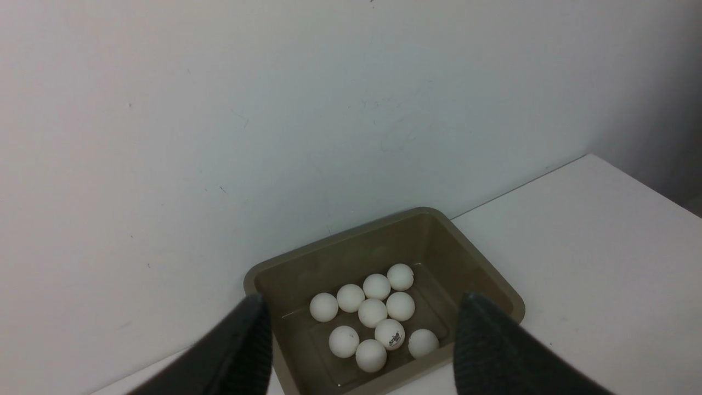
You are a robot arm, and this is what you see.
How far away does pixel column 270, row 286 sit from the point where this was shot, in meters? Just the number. 0.660
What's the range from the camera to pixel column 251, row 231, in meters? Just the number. 0.613
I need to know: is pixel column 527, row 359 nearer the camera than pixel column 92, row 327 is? Yes.
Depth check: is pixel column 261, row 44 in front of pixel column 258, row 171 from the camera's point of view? Yes.
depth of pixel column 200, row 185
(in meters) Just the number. 0.530
